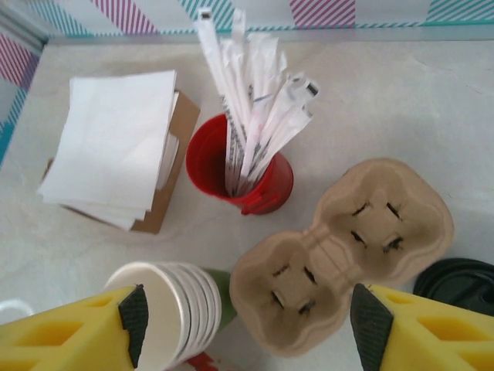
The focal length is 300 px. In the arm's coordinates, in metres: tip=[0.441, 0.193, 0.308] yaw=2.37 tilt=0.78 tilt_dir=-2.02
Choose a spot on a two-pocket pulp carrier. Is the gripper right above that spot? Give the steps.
Two-pocket pulp carrier: at (340, 247)
Spot straight below the gripper: (317, 279)
Offset right in the picture ≈ 0.024 m
Offset up in the picture ≈ 0.029 m
Picture right, in the arm's axes = (cos(yaw), sin(yaw)) = (cos(2.37), sin(2.37)) = (-0.717, 0.697)
Picture up, in the arm's axes = (-sin(yaw), cos(yaw)) = (-0.697, -0.717)
Move = offset right × picture right + offset up × picture up = 0.024 × (-0.717, 0.697) + 0.029 × (-0.697, -0.717) = (-0.037, -0.004) m
New position = tip + move = (0.441, 0.193) + (-0.037, -0.004) = (0.404, 0.189) m
Distance to move = √((-0.037)² + (-0.004)²) = 0.037 m
Lined up (within 0.02 m)? 0.037 ≥ 0.02, so no
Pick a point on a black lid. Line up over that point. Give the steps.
Black lid: at (460, 278)
Spot straight below the gripper: (317, 279)
Offset right in the picture ≈ 0.124 m
Offset up in the picture ≈ 0.000 m
Picture right, in the arm's axes = (cos(yaw), sin(yaw)) = (cos(2.37), sin(2.37)) = (-0.717, 0.697)
Picture up, in the arm's axes = (-sin(yaw), cos(yaw)) = (-0.697, -0.717)
Move = offset right × picture right + offset up × picture up = 0.124 × (-0.717, 0.697) + 0.000 × (-0.697, -0.717) = (-0.089, 0.086) m
New position = tip + move = (0.441, 0.193) + (-0.089, 0.086) = (0.352, 0.279) m
Distance to move = √((-0.089)² + 0.086²) = 0.124 m
Lined up before the move (within 0.02 m)? 0.124 ≥ 0.02, so no
